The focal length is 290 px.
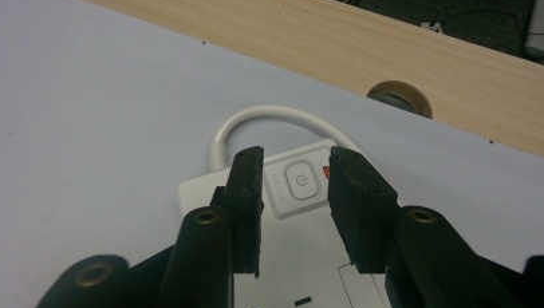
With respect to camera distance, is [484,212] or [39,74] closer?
[484,212]

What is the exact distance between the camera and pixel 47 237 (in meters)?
0.158

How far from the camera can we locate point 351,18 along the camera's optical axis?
9.30 inches

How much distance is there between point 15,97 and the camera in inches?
7.42

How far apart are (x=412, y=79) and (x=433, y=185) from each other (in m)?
0.089

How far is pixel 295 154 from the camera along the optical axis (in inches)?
5.73

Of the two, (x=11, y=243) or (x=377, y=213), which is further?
(x=11, y=243)

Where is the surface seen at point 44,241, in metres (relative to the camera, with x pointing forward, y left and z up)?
(0.158, 0.124, -0.048)

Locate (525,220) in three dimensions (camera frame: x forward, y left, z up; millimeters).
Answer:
(160, -140, -37)

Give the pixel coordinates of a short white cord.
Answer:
(268, 110)

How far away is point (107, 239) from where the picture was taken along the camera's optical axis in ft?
0.519

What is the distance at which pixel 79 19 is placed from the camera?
21.2 centimetres

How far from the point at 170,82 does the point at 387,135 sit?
0.470 feet

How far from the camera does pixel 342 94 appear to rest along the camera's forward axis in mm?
187

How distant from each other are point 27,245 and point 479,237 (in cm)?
24.6

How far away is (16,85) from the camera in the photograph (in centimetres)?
19.2

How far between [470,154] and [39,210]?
252mm

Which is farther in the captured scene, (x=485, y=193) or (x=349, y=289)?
(x=485, y=193)
